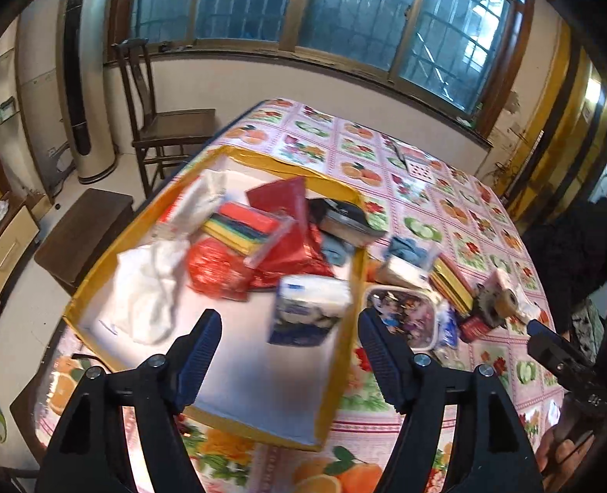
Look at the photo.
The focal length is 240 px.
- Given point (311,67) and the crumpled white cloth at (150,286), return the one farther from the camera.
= point (311,67)
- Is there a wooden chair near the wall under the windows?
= Yes, a dark wooden chair stands near the wall there.
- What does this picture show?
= It shows black robot grippers at a table covered with a patterned cloth, with household items in a large tray and scattered beside it.
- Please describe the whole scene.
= A table with a fruit-patterned cloth holds a large shallow tray with a yellow rim, and assorted packets and a white cloth lie in the tray. More items are piled on the table to its right, and black robot grippers reach in from the bottom and right. Behind the table are a dark wooden chair and a row of windows.
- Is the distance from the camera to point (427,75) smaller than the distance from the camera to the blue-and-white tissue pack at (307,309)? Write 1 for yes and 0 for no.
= 0
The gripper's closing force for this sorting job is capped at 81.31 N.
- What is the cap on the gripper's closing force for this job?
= The closing force is capped at 81.31 N.
